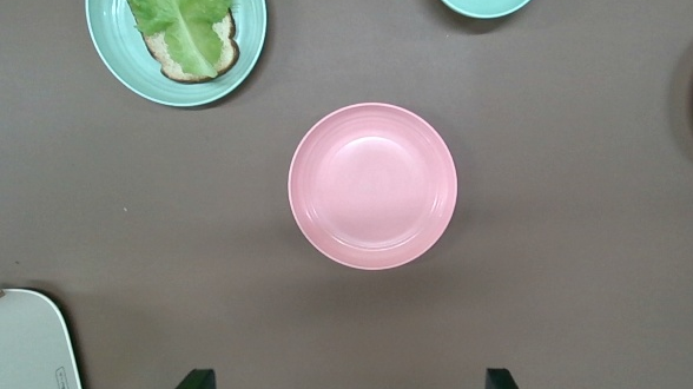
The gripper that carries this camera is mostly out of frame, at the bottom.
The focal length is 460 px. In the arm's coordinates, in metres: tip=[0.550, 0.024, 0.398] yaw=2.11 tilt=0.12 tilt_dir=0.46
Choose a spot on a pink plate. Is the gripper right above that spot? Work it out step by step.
Pink plate: at (373, 186)
Spot straight below the gripper: (375, 189)
Gap right in the image ≈ -0.003 m
Gap up in the image ≈ 0.003 m
Image right, in the arm's axes = (cos(yaw), sin(yaw)) = (cos(2.11), sin(2.11)) = (-0.513, 0.858)
Image up, in the arm's axes = (-sin(yaw), cos(yaw)) = (-0.858, -0.513)
Move = gap right × image right + gap up × image up = -0.003 × (-0.513, 0.858) + 0.003 × (-0.858, -0.513) = (-0.001, -0.004) m
Goal = tip + move = (0.550, 0.024) + (-0.001, -0.004) = (0.549, 0.020) m
Length of the move = √((-0.001)² + (-0.004)²) = 0.004 m
Lined up (within 0.02 m)? 0.004 < 0.02, so yes
